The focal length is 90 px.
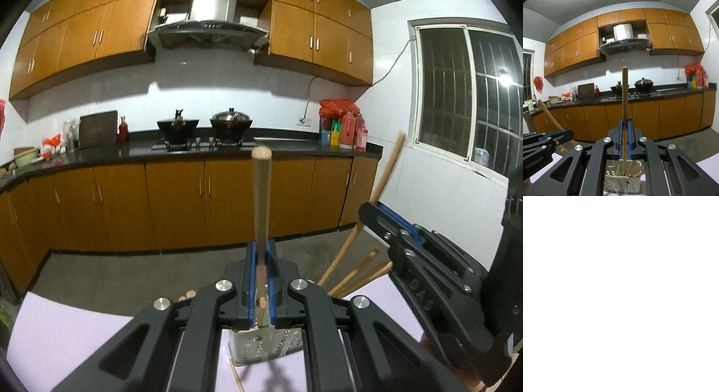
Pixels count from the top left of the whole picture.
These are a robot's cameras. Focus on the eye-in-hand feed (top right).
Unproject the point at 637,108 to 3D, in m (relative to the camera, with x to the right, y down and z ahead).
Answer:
(0.223, 0.145, 1.268)

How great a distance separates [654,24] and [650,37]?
0.971 feet

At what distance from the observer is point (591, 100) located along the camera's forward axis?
152.6 centimetres

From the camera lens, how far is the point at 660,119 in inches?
48.82

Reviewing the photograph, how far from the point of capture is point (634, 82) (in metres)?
1.77

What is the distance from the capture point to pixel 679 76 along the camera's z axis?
5.245 feet

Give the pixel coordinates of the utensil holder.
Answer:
(623, 182)

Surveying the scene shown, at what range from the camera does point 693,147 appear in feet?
2.90

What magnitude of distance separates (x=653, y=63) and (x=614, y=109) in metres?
1.16

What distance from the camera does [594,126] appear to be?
1424mm

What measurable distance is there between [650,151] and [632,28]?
6.709 ft

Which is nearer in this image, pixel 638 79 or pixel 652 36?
pixel 652 36

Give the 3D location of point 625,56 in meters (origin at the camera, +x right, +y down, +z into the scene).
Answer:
(0.092, -0.831, 1.731)

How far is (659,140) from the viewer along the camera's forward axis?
4.310 feet

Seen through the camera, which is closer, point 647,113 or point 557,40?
point 647,113

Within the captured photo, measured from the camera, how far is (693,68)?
133.4 cm

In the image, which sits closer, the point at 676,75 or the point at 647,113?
the point at 647,113

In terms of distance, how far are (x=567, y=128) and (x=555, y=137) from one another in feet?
6.01
